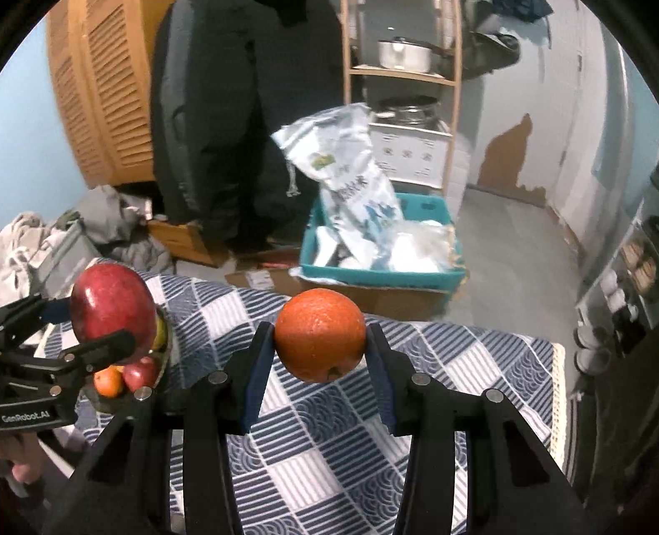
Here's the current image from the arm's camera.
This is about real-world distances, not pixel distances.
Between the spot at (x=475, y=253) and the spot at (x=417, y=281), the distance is 71.0 cm.
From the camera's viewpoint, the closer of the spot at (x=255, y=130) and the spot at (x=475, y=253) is the spot at (x=255, y=130).
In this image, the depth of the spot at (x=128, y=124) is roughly 54.5 cm.
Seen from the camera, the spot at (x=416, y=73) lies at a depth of 48.3 cm.
